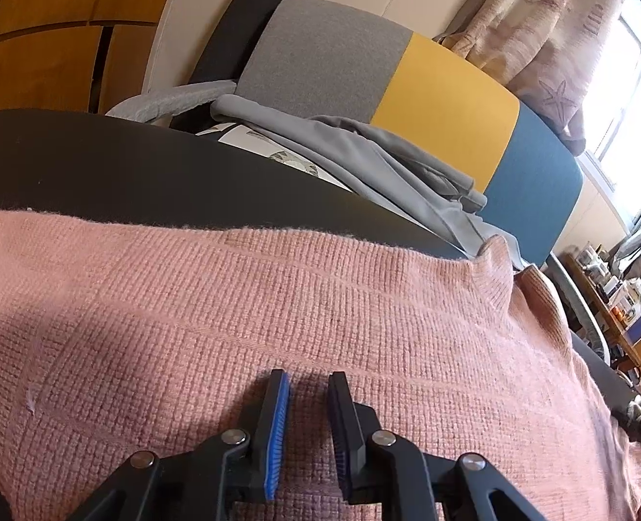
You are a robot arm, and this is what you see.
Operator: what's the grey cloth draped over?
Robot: a chair
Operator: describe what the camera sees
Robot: A two-finger gripper is over a pink ribbed knit fabric on a dark surface, with a grey, yellow and blue chair back, a curtain and a window behind.
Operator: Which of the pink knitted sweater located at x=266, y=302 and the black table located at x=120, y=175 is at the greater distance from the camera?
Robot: the black table
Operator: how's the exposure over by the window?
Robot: The window is blown out to near white.
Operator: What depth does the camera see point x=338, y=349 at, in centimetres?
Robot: approx. 14.0cm
